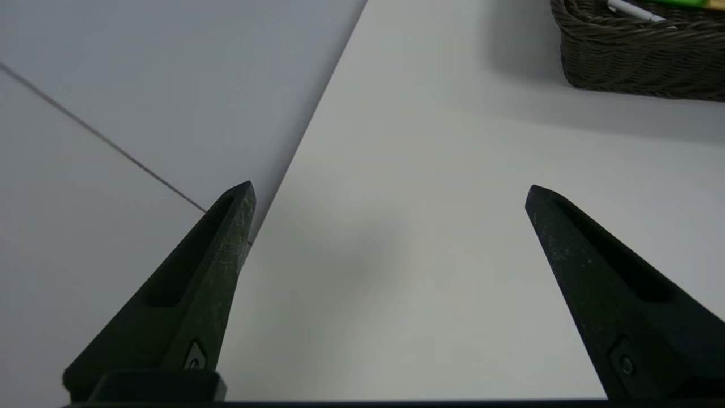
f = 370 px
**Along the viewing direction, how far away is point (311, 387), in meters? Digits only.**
0.293

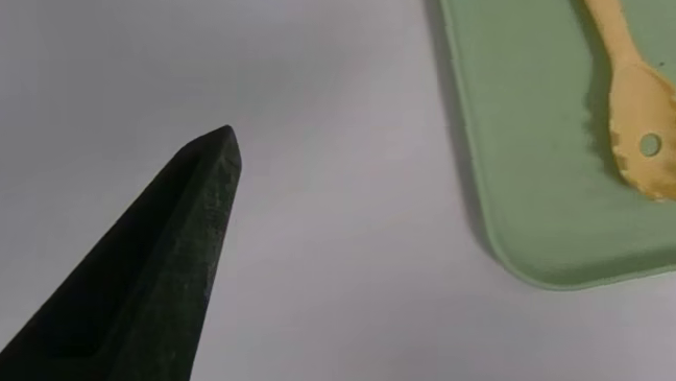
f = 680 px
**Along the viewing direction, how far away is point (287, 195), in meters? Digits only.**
0.303

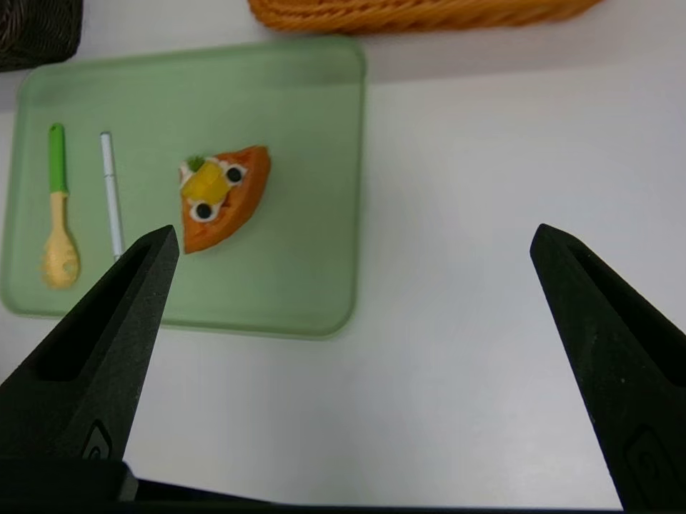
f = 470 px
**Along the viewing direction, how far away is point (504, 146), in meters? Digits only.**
0.383

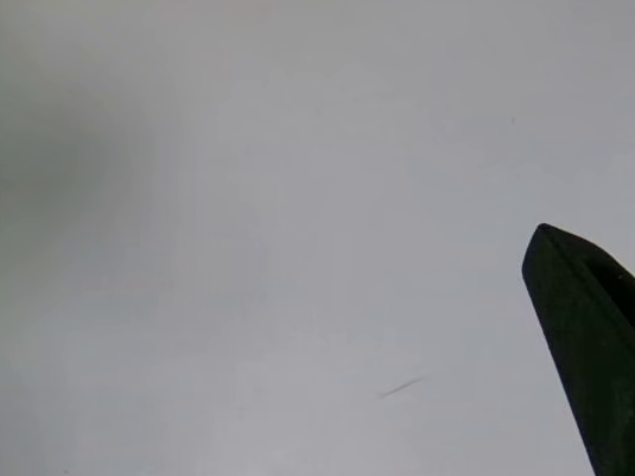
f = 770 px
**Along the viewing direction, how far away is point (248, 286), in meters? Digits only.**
0.341

